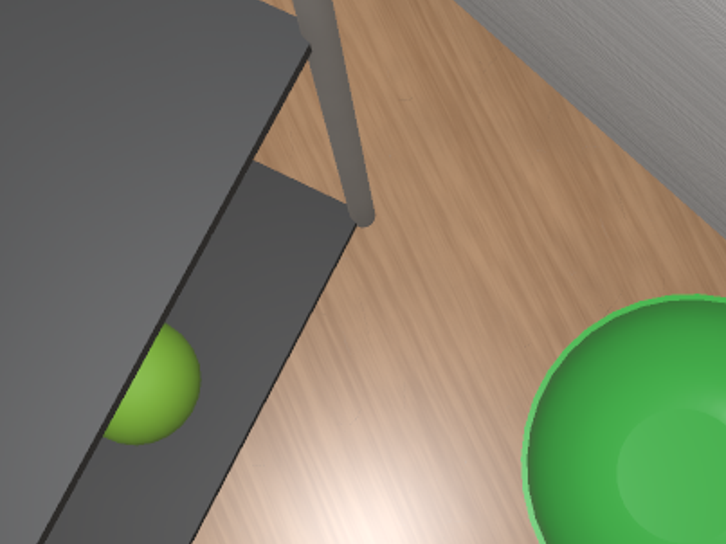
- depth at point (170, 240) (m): 0.525
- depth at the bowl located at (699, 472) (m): 0.760
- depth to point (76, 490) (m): 0.774
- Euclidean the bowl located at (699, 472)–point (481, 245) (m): 0.169
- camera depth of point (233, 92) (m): 0.536
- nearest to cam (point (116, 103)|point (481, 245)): point (116, 103)
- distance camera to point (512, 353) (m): 0.784
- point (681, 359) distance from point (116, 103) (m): 0.365
